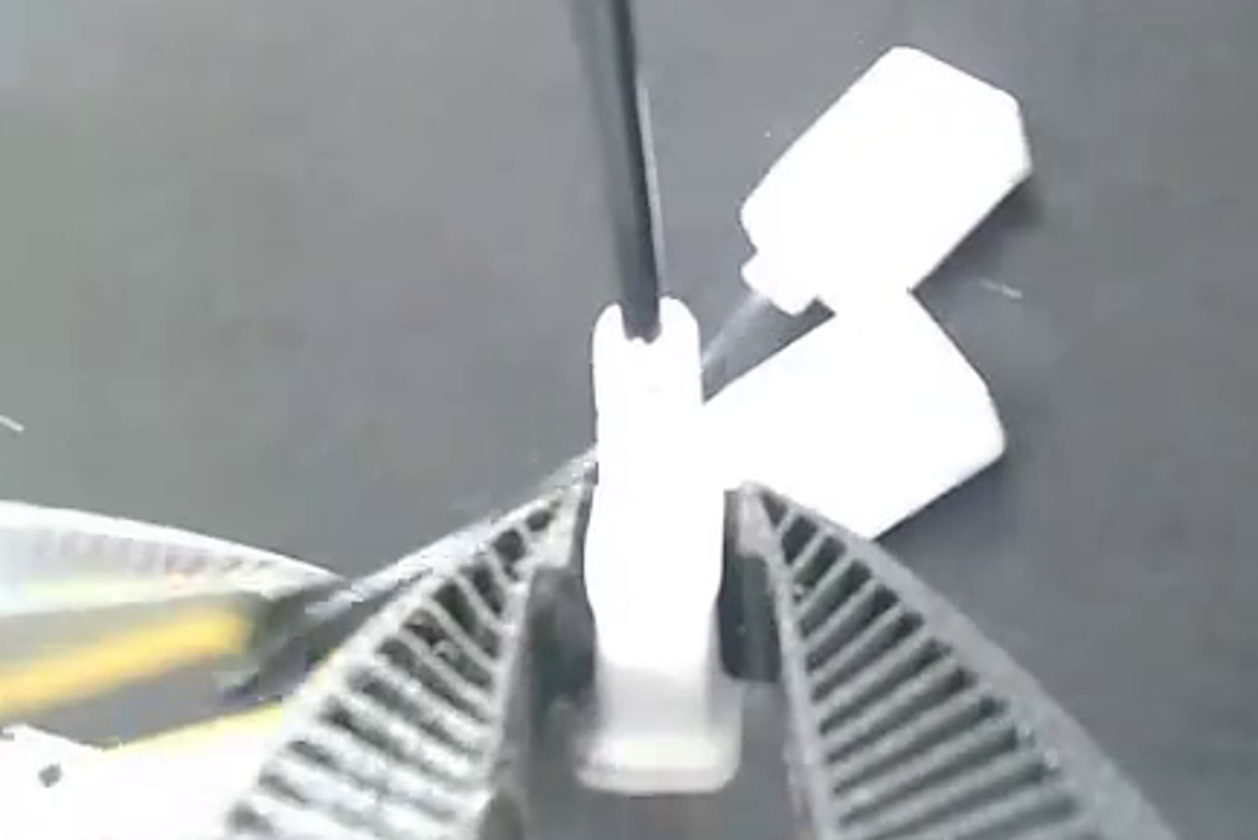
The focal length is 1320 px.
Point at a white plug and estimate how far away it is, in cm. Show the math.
Pixel: (663, 725)
Edges: (585, 546), (724, 546)
Apparent size = 724 - 585 = 139 px
Physical size ≈ 1.3 cm
Depth = focal length * physical size / apparent size = 1320 * 1.3 / 139 = 12.3 cm
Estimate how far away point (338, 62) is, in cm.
36.7
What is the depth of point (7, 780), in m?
0.15
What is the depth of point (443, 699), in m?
0.10
